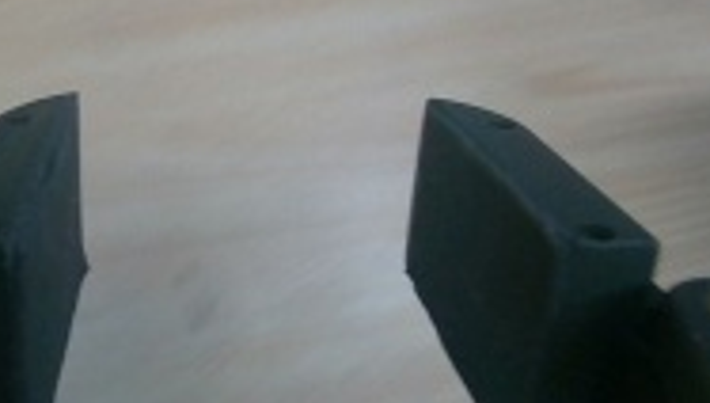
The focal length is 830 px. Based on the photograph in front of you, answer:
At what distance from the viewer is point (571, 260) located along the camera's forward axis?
8.1cm

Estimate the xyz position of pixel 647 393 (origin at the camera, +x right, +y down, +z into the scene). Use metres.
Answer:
(0.025, 0.017, 0.081)

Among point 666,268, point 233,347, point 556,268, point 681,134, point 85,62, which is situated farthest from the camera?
point 681,134

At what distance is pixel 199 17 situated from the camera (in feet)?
0.619

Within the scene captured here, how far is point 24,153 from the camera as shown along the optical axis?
8.5 cm

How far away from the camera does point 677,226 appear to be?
0.657 feet

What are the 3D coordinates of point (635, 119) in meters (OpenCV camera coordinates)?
(0.065, -0.020, 0.214)

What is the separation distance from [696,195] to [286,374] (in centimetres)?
10.8

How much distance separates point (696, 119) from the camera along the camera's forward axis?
0.221 meters

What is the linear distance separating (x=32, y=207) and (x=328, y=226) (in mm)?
97

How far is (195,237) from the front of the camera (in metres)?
0.160

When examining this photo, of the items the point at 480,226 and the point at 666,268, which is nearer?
the point at 480,226

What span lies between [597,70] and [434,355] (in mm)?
94

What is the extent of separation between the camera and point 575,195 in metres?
0.089

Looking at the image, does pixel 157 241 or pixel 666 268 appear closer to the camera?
pixel 157 241

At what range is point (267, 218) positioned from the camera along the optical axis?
0.167 metres

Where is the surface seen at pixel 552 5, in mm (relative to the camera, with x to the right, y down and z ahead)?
(50, -52, 228)

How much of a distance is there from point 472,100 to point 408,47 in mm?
20

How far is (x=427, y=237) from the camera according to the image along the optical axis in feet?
0.366

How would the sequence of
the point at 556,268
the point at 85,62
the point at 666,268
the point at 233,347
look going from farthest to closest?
1. the point at 666,268
2. the point at 85,62
3. the point at 233,347
4. the point at 556,268

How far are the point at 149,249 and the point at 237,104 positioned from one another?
0.041m
